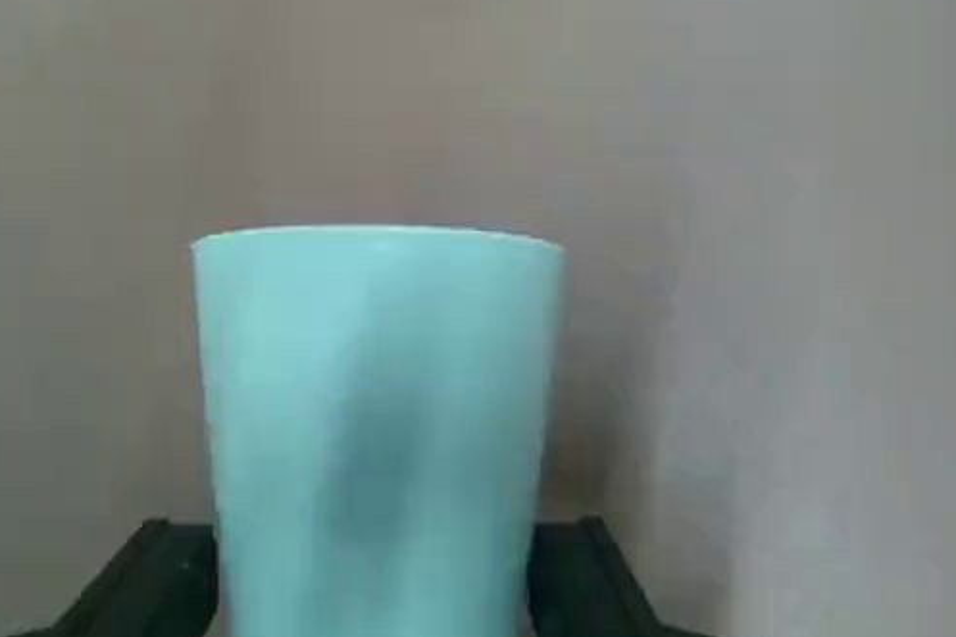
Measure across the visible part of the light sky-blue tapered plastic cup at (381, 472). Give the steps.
Real span ≈ 5.8 cm
Edges: (214, 472), (537, 472)
Span in pixels = 537 − 214 = 323 px
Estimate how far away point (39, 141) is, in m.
0.216
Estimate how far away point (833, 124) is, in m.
0.177
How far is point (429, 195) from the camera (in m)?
0.192
